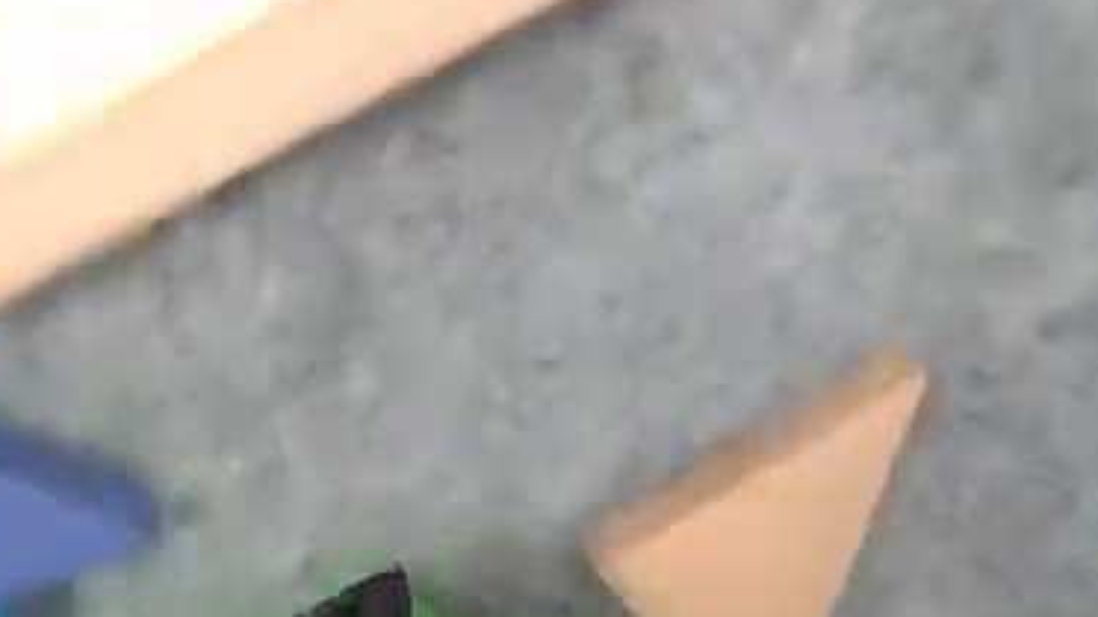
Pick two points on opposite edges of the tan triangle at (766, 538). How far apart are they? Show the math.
Actual span: about 2.2 cm
Endpoints: (657, 494), (848, 572)
Apparent span = sqrt((848 - 657)^2 + (572 - 494)^2) = 206 px
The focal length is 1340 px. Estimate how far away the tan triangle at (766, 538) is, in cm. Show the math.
Depth = focal length * actual span / apparent span = 1340 * 2.2 / 206 = 14.3 cm
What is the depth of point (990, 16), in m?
0.122
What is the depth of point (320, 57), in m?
0.108
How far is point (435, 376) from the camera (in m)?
0.132
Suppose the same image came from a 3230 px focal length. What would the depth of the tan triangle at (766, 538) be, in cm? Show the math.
Depth = focal length * actual span / apparent span = 3230 * 2.2 / 206 = 34.5 cm
